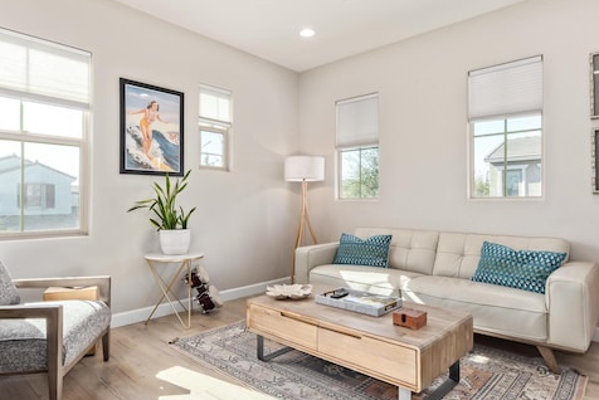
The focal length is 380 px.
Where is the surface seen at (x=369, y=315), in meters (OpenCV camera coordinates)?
(0.41, 0.68, 2.28)

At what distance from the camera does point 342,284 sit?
344 cm

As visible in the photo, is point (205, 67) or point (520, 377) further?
point (205, 67)

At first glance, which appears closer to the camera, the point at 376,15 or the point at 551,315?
the point at 551,315

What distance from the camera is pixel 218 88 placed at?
163 inches

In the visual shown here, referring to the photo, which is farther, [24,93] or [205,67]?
[205,67]

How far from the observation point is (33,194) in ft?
9.43

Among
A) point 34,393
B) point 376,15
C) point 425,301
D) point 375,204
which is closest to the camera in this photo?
point 34,393

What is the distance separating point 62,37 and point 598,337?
4.81m

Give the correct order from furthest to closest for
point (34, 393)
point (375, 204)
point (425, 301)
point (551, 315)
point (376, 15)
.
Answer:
point (375, 204) > point (376, 15) > point (425, 301) > point (551, 315) > point (34, 393)

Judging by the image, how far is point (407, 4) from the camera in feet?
11.2

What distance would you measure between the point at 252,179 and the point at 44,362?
2931 millimetres

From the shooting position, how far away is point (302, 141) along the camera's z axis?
16.7 feet

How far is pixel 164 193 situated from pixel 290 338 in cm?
198

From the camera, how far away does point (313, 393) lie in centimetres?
222

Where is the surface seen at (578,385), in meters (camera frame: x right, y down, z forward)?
(1.66, 1.11, 2.36)

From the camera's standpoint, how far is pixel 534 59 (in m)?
3.41

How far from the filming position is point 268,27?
381cm

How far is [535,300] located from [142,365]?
2.66m

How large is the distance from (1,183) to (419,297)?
3.30m

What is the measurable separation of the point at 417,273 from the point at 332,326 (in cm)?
165

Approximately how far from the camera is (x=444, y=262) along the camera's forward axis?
11.6 feet

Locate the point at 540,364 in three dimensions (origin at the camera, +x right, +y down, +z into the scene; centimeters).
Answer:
(163, 112, 267)
